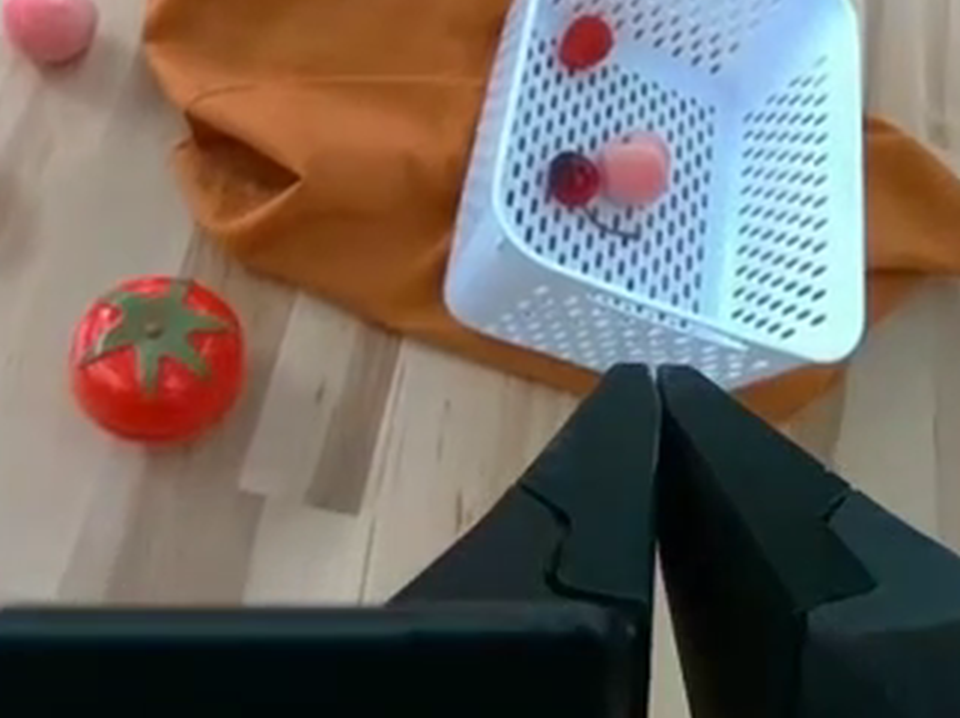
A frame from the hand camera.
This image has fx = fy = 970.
Camera-wise, the white basket at (743, 227) or the tomato at (162, 332), which is closer?

The closer one is the tomato.

will need to grip the tomato at (162, 332), how wide is it
Round it.

Close to 5cm.

